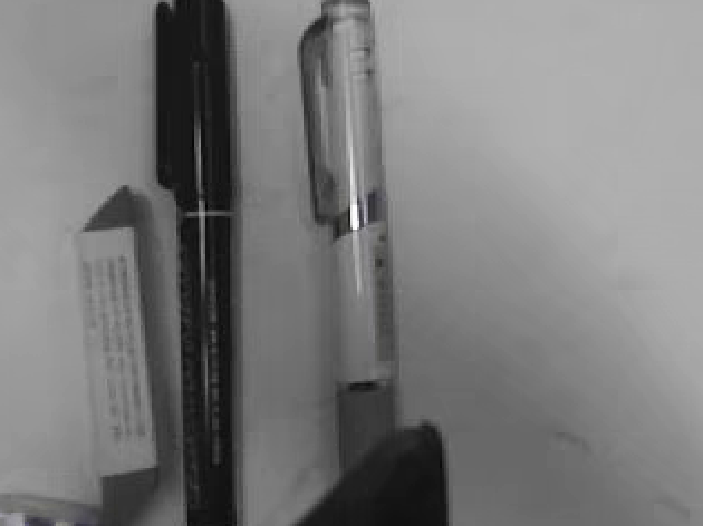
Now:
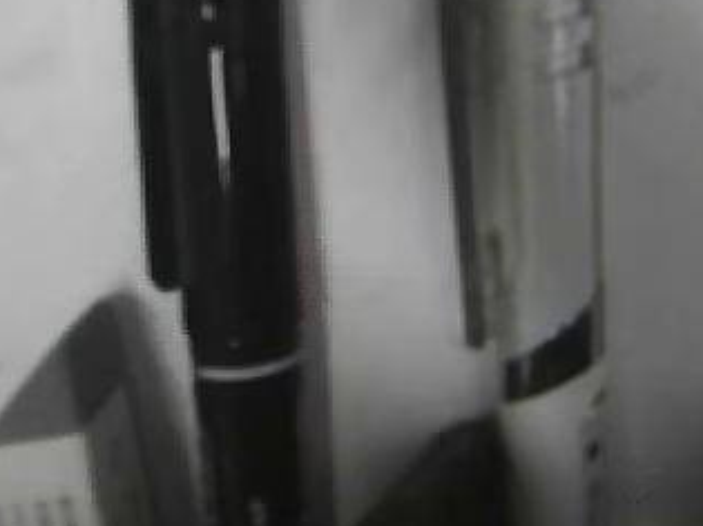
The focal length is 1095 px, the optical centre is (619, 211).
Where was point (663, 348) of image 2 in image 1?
[415, 230]
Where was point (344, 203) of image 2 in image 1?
[252, 151]
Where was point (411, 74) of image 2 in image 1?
[286, 91]
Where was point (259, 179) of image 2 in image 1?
[220, 118]
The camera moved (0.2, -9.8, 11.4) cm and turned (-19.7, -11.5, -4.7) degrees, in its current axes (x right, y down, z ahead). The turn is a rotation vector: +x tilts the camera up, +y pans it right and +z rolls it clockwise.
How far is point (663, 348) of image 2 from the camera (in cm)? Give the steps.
Same point in image 1: (415, 230)
Lens distortion: small
Corrected for the turn = (415, 230) rotated by (19.7, 11.5, 4.7) degrees = (649, -166)
Disparity in y = -166 - 348 = -514 px
Pixels from centre = -166 - 211 = -377 px
Depth = (focal length * move down - pixels from centre * move ahead) / disparity = (1095 * (-9.8) - (-377) * 11.4) / (-514) = (-10731 - (-4297.8)) / (-514) = -6433.2 / (-514) = 12.5 cm
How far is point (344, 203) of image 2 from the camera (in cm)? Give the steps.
Same point in image 1: (252, 151)
Lens distortion: small
Corrected for the turn = (252, 151) rotated by (19.7, 11.5, 4.7) degrees = (488, -261)
Disparity in y = -261 - 203 = -464 px
Pixels from centre = -261 - 211 = -472 px
Depth = (focal length * move down - pixels from centre * move ahead) / disparity = (1095 * (-9.8) - (-472) * 11.4) / (-464) = (-10731 - (-5380.8)) / (-464) = -5350.2 / (-464) = 11.5 cm
